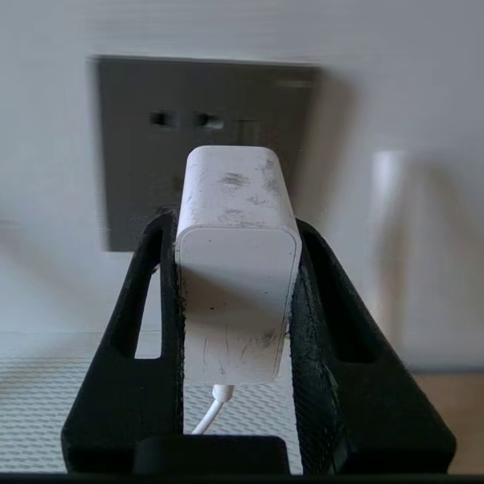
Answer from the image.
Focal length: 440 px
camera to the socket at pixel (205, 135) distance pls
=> It's 18.5 cm away.
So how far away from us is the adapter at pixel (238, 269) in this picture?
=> Approximately 10.5 cm.
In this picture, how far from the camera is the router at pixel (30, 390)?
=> I'd say 21.3 cm.
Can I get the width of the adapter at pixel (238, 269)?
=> I'd say 2.8 cm.
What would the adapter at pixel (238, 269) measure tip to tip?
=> Somewhere around 7.1 cm.
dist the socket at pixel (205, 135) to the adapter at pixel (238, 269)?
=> Roughly 9.6 cm in a straight line.
